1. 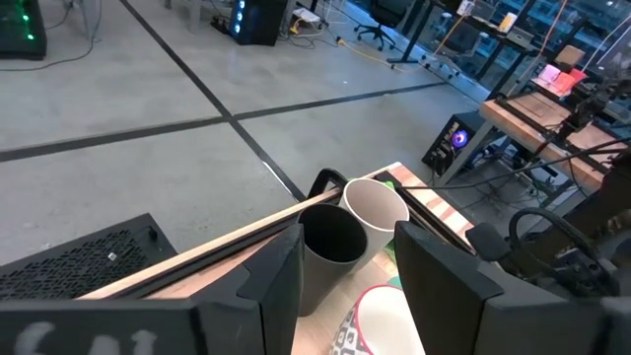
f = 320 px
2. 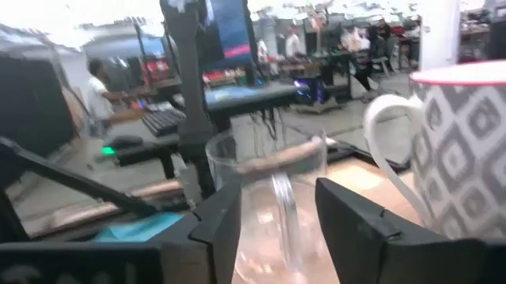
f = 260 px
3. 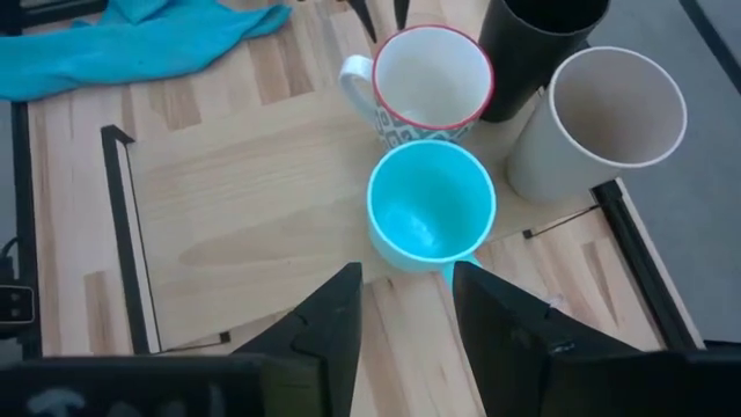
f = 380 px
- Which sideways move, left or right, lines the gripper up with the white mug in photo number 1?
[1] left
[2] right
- [2]
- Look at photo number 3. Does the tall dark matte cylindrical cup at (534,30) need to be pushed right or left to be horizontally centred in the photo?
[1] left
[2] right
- [1]
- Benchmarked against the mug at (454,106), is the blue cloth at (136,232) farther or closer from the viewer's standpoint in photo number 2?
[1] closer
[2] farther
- [2]
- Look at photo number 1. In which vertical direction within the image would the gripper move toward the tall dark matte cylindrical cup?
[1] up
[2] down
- [2]
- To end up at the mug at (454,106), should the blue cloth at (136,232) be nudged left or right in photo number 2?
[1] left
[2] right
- [2]
